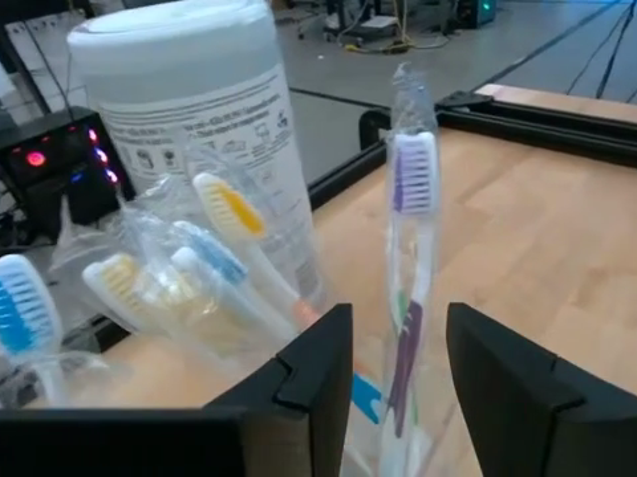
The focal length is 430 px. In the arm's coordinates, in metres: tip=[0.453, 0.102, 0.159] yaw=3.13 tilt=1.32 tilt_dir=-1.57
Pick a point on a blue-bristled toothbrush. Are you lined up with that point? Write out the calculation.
Blue-bristled toothbrush: at (205, 259)
Spot straight below the gripper: below the image
Offset right in the image: about -0.062 m
Offset up in the image: about 0.038 m
Image right, in the arm's axes = (cos(yaw), sin(yaw)) = (cos(3.13), sin(3.13)) = (-1.000, 0.012)
Image up, in the arm's axes = (-sin(yaw), cos(yaw)) = (-0.012, -1.000)
Move = offset right * image right + offset up * image up = -0.062 * (-1.000, 0.012) + 0.038 * (-0.012, -1.000) = (0.062, -0.039) m
Target = tip + move = (0.453, 0.102) + (0.062, -0.039) = (0.515, 0.063) m
Length of the move = sqrt(0.062^2 + (-0.039)^2) = 0.073 m
Lined up (within 0.02 m)? 0.073 >= 0.02, so no
